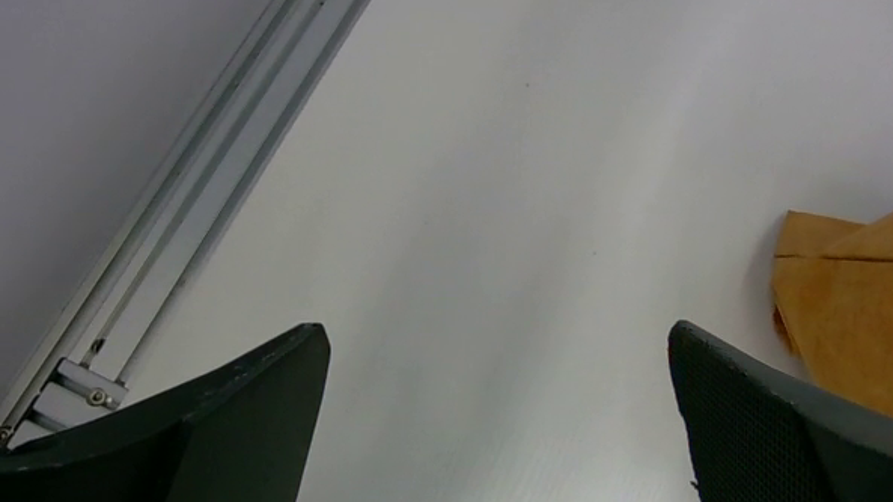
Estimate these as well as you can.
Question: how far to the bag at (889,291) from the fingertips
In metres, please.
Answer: The gap from the gripper tips to the bag at (889,291) is around 0.300 m.

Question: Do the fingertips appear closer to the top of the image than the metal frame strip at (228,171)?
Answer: No.

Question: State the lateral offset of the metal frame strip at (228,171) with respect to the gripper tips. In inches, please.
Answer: The sideways correction needed to align the end effector with the metal frame strip at (228,171) is 8.5 in left.

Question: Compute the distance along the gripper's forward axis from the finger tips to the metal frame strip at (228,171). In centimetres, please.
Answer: The fingertips would come level with the metal frame strip at (228,171) after a forward move of 27.8 cm.

